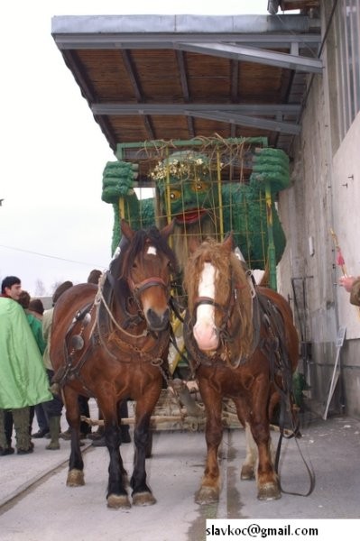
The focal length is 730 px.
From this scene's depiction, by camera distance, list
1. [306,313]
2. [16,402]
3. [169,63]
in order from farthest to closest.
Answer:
[306,313] > [169,63] > [16,402]

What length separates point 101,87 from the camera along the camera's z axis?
12977 millimetres

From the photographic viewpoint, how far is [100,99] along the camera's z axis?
44.4ft

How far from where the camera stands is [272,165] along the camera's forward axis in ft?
29.1

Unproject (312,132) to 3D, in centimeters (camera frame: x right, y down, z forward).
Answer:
(230, -239, 1267)

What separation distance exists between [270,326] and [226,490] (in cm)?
134

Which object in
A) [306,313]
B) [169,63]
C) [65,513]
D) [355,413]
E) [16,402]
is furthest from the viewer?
[306,313]

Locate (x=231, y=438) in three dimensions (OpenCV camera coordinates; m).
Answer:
(0.63, 2.07, 8.98)

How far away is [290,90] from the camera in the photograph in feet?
43.3

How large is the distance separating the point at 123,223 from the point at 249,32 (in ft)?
20.6

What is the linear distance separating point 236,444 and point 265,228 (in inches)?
107

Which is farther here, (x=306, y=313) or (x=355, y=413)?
(x=306, y=313)

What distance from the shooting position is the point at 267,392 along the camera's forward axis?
557 centimetres

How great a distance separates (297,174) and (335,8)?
596cm

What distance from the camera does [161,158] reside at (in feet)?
29.7

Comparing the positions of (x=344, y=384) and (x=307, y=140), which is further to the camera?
(x=307, y=140)

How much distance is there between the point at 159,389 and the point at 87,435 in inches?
180

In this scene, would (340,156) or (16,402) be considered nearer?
(16,402)

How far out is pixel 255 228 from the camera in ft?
30.7

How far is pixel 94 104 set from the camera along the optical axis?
13.4m

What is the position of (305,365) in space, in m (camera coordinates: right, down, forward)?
(2.41, 1.83, 14.06)

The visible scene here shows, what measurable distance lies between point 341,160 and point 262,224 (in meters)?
1.45

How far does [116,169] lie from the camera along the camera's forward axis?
29.4ft
